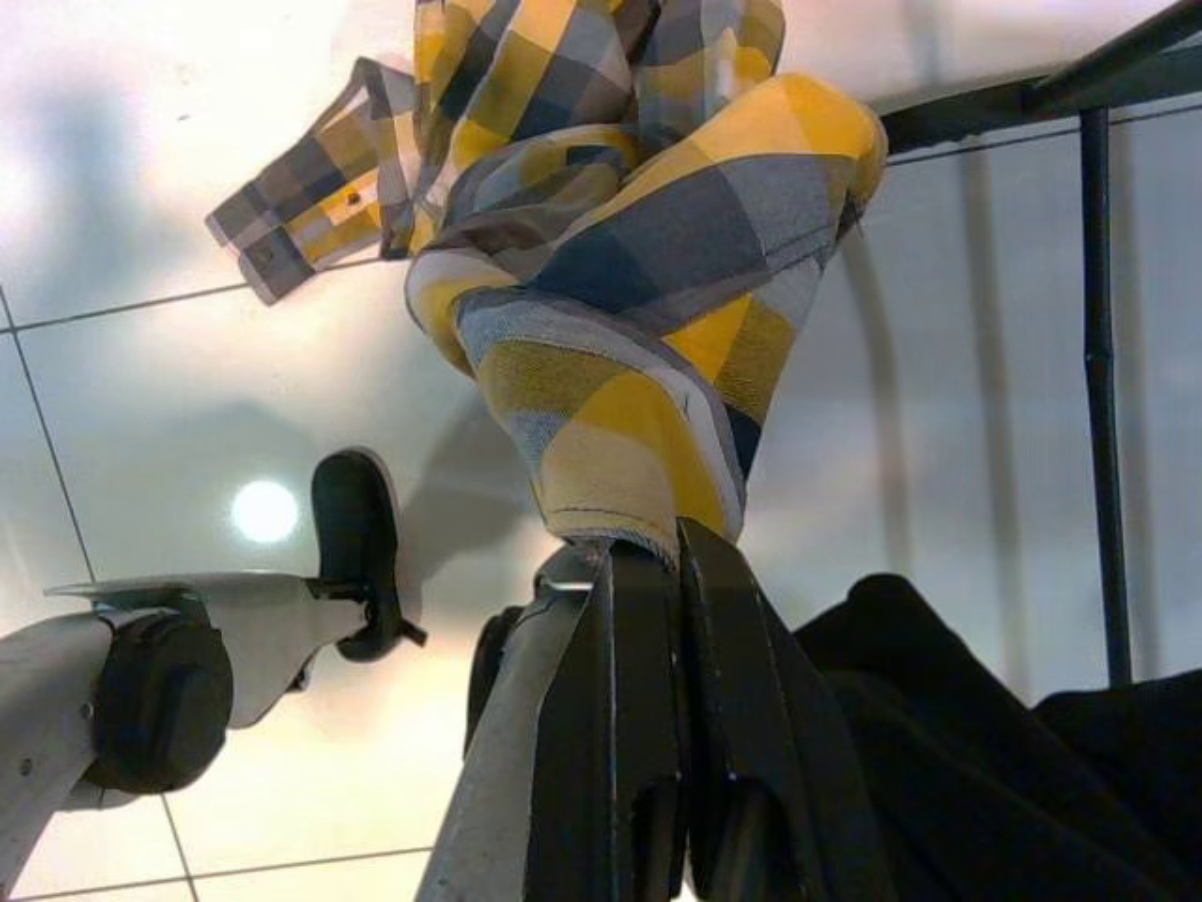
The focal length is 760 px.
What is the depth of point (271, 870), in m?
0.750
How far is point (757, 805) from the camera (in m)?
0.066
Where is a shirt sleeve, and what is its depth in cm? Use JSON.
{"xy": [327, 202], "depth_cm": 61.3}
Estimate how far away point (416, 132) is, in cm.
58.0
